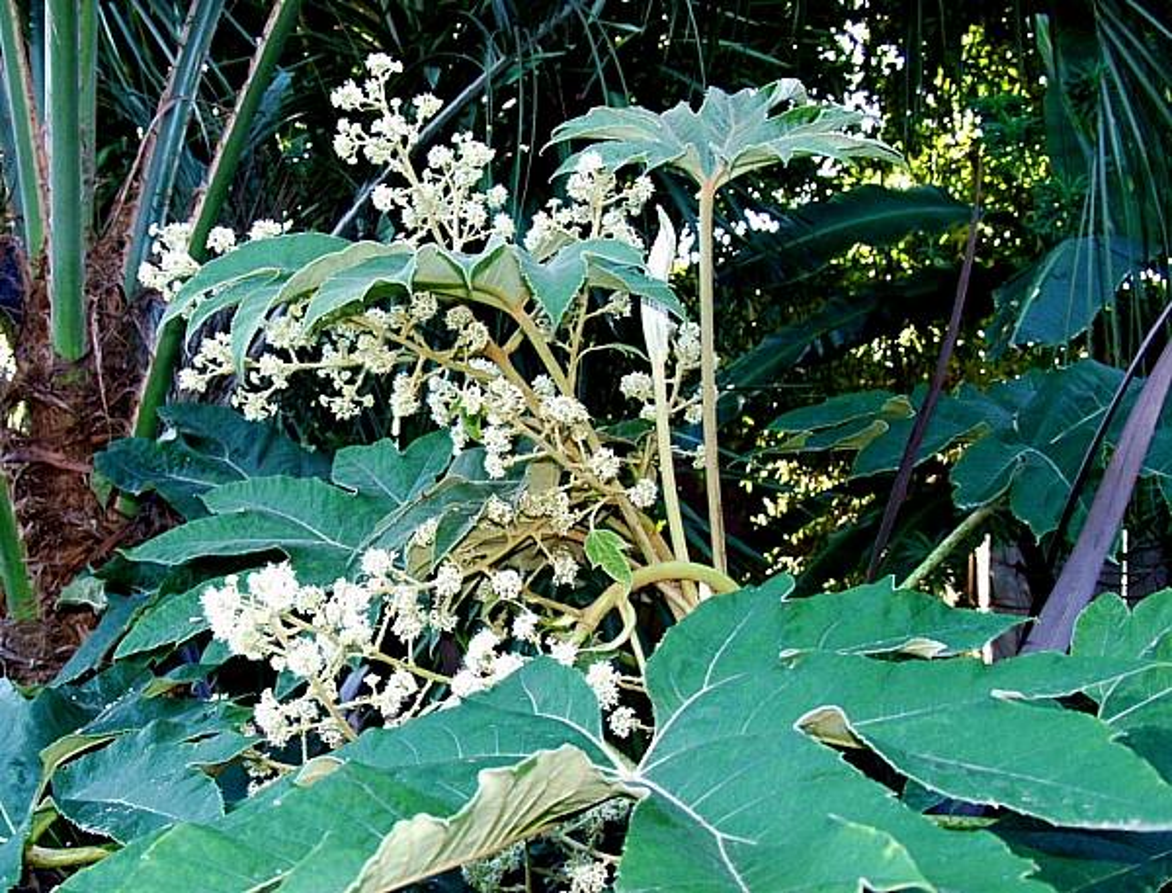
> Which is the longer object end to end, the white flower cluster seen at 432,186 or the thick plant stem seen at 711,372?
thick plant stem
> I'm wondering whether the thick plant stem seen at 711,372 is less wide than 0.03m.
Yep
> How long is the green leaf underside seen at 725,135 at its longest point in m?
0.29
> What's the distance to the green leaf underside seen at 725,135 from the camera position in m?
1.63
